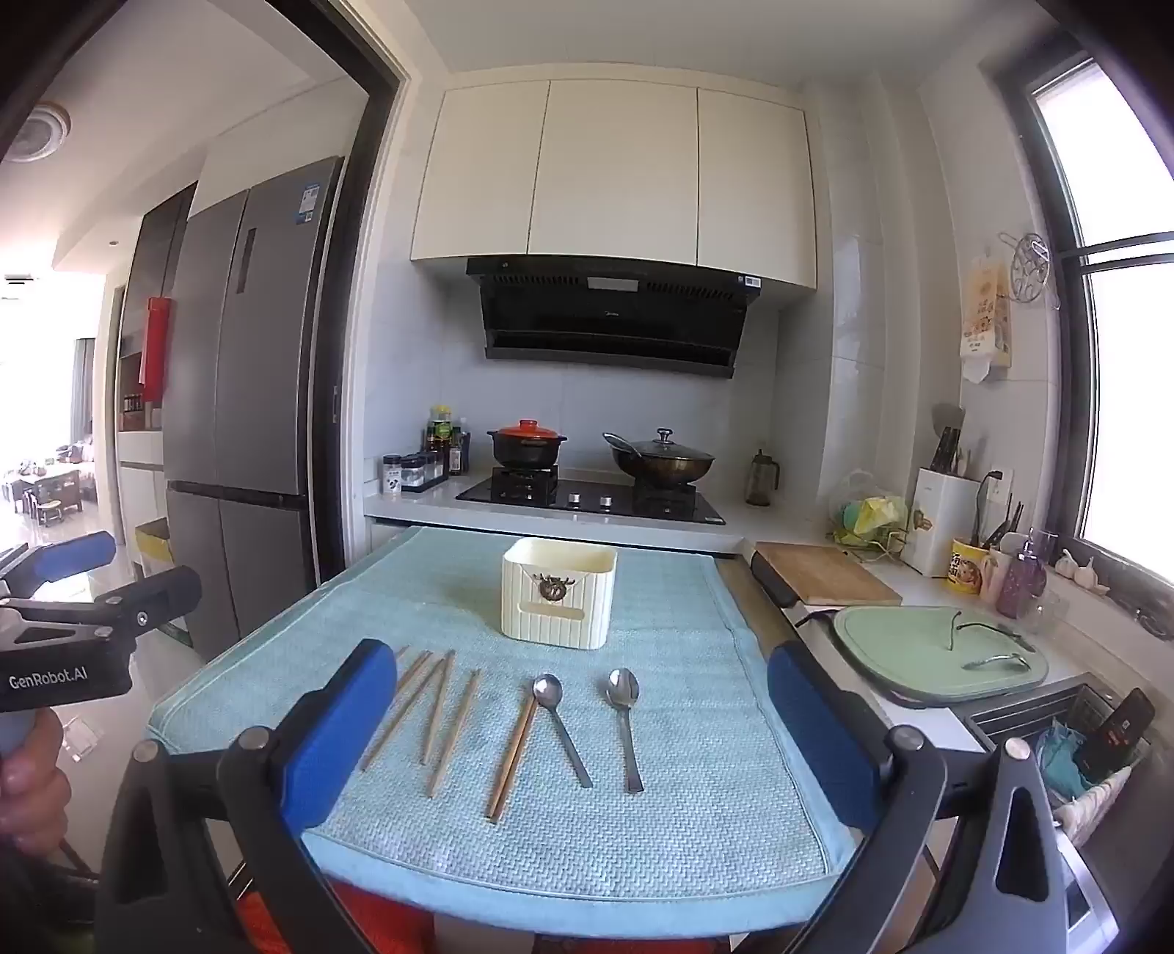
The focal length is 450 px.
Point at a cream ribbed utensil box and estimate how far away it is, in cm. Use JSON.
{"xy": [556, 584], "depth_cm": 62.7}
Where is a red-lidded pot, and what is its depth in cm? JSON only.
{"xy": [523, 445], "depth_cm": 133.4}
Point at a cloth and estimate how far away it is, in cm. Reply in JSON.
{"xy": [731, 839], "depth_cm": 31.0}
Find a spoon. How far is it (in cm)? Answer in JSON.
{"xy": [548, 690], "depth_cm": 51.6}
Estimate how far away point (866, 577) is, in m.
0.766
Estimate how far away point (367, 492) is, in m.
1.179
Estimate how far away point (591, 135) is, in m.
1.056
